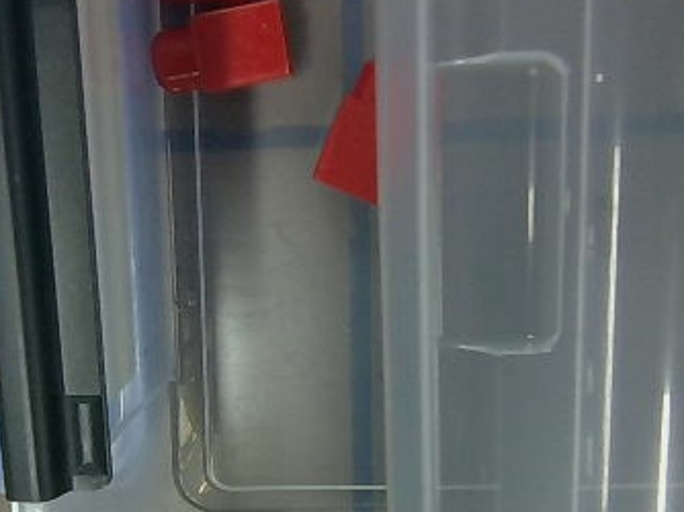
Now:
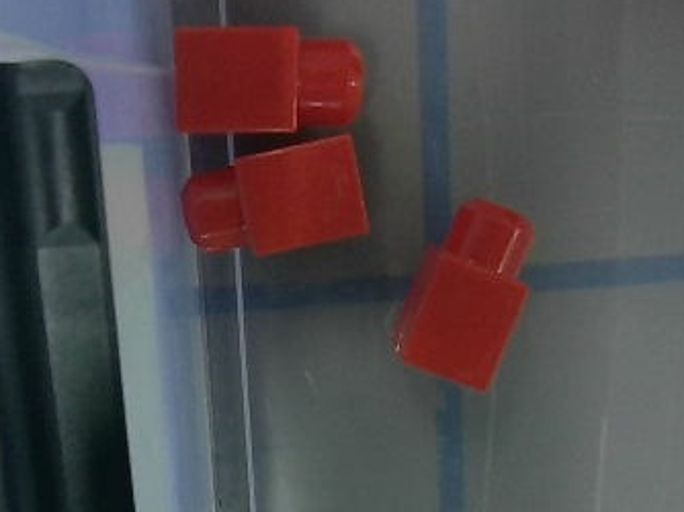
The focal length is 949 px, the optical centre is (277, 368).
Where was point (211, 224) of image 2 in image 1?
[173, 69]
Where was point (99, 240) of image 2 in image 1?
[70, 1]
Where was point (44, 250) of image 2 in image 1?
[35, 7]
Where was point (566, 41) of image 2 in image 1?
out of view
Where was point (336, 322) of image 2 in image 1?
[271, 160]
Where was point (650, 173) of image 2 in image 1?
[517, 48]
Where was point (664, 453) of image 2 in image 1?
[527, 278]
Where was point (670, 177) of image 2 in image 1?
[533, 52]
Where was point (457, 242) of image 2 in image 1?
[358, 89]
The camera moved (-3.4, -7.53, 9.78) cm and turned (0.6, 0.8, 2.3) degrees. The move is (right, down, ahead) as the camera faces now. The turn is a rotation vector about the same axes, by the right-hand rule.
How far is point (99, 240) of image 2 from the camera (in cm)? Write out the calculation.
In image 1: (70, 1)
Lens distortion: small
With the camera's turn undone = (70, 1) rotated by (-0.6, -0.8, -2.3) degrees = (43, 20)
Shift in y = 20 − 240 = -220 px
Pixels from centre = 20 − 368 = -348 px
Depth = (focal length × move down − pixels from centre × move ahead) / shift = (949 × (-7.53) − (-348) × 9.78) / (-220) = (-7145.97 − (-3403.44)) / (-220) = -3742.53 / (-220) = 17.0 cm
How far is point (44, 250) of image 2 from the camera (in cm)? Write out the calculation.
In image 1: (35, 7)
Lens distortion: small
With the camera's turn undone = (35, 7) rotated by (-0.6, -0.8, -2.3) degrees = (8, 27)
Shift in y = 27 − 250 = -223 px
Pixels from centre = 27 − 368 = -341 px
Depth = (focal length × move down − pixels from centre × move ahead) / shift = (949 × (-7.53) − (-341) × 9.78) / (-223) = (-7145.97 − (-3334.98)) / (-223) = -3810.99 / (-223) = 17.1 cm
